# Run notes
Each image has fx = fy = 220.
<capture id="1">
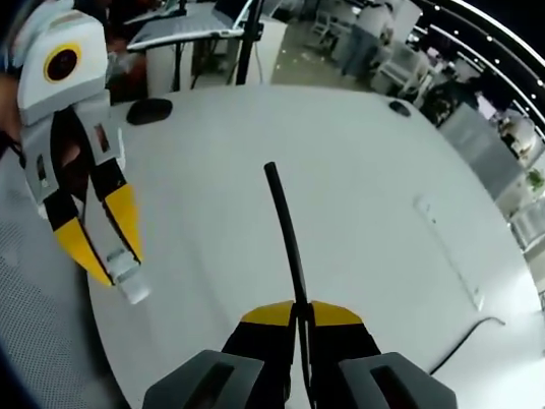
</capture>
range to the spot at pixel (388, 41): 215.9 centimeters.
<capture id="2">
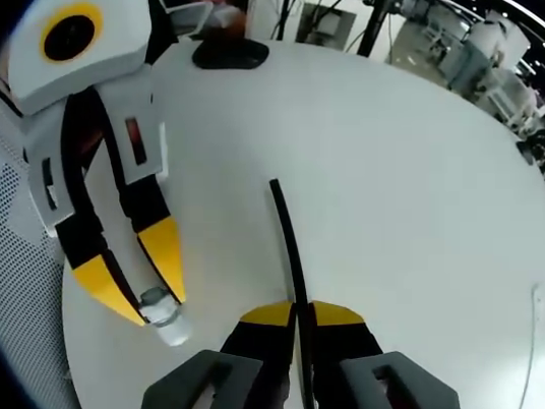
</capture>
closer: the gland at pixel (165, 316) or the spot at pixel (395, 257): The gland at pixel (165, 316).
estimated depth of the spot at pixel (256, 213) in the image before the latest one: 29.3 centimeters.
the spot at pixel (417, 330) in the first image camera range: 22.8 centimeters.
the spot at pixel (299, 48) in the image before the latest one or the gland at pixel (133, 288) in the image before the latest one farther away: The spot at pixel (299, 48) in the image before the latest one.
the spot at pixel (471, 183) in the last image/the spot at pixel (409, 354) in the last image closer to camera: The spot at pixel (409, 354) in the last image.
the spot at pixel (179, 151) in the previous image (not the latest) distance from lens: 32.6 centimeters.
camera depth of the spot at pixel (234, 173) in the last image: 16.1 centimeters.
